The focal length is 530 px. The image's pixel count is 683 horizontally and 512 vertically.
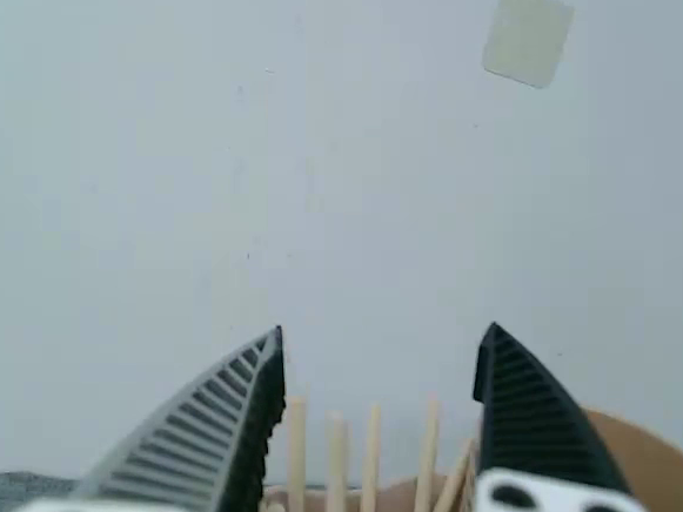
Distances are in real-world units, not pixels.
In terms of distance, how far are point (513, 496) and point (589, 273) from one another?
0.420m

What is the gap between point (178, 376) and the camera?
405mm

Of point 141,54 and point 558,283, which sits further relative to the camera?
point 558,283

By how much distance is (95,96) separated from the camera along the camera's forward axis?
343mm

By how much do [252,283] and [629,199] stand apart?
312mm

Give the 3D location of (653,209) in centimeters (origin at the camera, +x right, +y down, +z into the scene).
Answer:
(25.8, -3.9, 44.2)

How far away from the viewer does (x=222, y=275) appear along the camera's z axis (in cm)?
39.0

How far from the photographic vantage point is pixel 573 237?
0.436m

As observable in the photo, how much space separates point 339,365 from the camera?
430 millimetres

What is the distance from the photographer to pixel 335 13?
355 mm

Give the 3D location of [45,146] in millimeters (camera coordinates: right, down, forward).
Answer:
(-192, -71, 346)

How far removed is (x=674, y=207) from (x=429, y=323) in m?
0.227

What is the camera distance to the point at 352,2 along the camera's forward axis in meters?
0.355

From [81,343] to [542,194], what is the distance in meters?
0.366

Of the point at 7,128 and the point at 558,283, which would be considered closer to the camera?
the point at 7,128

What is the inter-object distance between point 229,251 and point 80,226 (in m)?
0.101

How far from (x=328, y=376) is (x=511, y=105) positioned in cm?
25.3

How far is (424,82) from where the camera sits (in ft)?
1.239

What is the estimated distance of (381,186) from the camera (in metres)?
0.394

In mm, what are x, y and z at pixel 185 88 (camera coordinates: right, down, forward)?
(-103, -111, 351)
